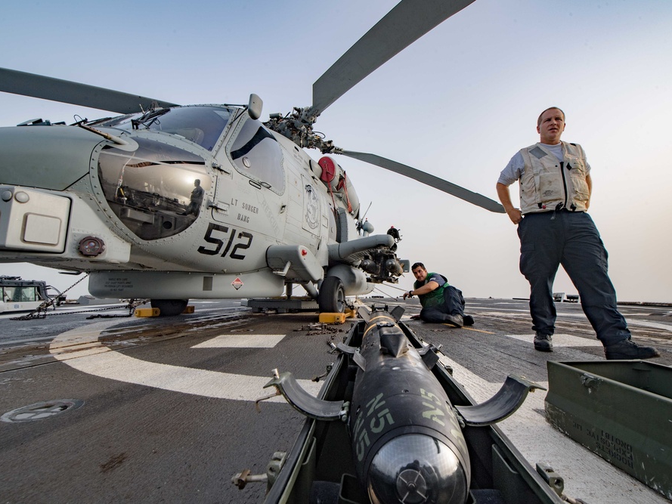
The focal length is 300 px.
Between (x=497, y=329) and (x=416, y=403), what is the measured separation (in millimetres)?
4914

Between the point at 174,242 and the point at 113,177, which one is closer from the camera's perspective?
the point at 113,177

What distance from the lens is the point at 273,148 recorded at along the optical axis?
17.5 ft

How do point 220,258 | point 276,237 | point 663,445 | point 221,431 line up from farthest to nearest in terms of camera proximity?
point 276,237 > point 220,258 > point 221,431 > point 663,445

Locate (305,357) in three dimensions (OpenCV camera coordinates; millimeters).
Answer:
(-318, 1074, 3028)

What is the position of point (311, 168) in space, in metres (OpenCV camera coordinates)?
(-0.61, -2.03, 7.20)

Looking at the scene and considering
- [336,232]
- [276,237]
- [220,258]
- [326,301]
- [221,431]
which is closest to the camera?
[221,431]

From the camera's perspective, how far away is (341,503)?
2.79 feet

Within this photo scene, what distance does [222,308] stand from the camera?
1063cm

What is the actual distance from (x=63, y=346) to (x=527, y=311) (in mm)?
11488

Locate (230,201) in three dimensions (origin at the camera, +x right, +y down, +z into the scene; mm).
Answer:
(-1452, -691, 4061)

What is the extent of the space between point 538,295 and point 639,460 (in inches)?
98.6

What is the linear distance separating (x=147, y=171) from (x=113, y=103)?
3374 mm

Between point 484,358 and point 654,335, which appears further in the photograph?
point 654,335

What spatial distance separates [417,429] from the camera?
87 cm

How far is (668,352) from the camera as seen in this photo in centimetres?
321

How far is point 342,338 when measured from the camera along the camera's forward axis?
400 cm

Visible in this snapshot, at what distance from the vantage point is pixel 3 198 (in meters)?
2.39

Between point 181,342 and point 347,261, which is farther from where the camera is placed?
point 347,261

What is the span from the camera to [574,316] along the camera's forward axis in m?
8.21

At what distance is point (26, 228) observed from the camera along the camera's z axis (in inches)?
96.9

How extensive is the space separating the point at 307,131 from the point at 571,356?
640 centimetres

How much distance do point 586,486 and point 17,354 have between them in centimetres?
476
